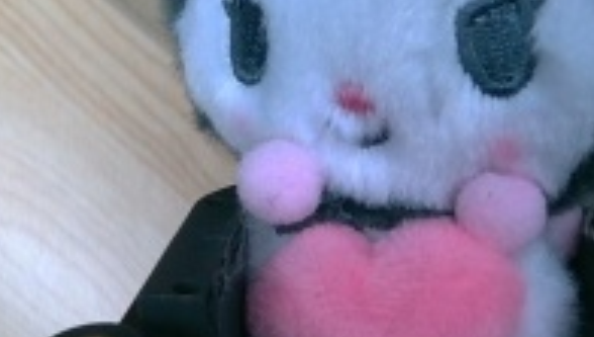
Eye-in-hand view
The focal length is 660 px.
<question>How far off is the small plush doll @ <410, 77> from the spot at <334, 50>?</question>
<answer>Approximately 0.9 centimeters</answer>
<question>Tell me the distance from the camera to the small plush doll @ <410, 77>.</question>
<answer>Approximately 6.7 centimeters</answer>
<question>How far is the spot at <16, 192> from me, looking through this camera?</question>
<answer>Approximately 21.8 centimeters</answer>
<question>How far does the spot at <259, 31> sit from the spot at <119, 13>?</question>
<answer>Approximately 16.2 centimeters</answer>
<question>Tell me the distance from the camera to the spot at <310, 217>.</question>
<answer>Approximately 7.7 centimeters</answer>
<question>For this image, determine the depth of the spot at <119, 13>.</question>
<answer>Approximately 22.2 centimeters</answer>
